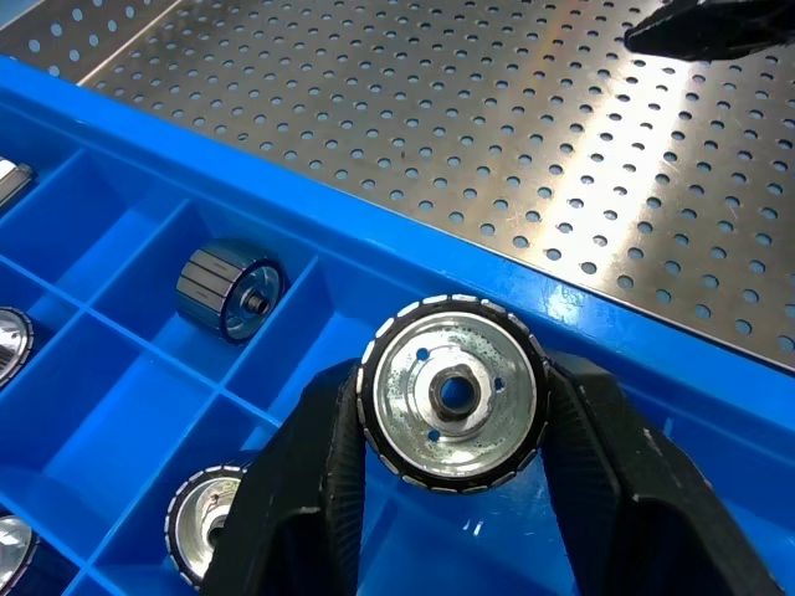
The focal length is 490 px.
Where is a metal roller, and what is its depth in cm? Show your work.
Position in the image: (230, 286)
Opposite edges: (207, 325), (254, 245)
Size in pixels = √((254 − 207)² + (325 − 245)²) = 93 px
Actual size ≈ 3.3 cm
Depth = focal length × actual size / size in pixels = 490 × 3.3 / 93 = 17.4 cm
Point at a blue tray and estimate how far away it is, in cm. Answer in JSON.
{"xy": [133, 400], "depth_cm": 18.7}
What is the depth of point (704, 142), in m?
0.263
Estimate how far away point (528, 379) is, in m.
0.095
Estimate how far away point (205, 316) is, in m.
0.168
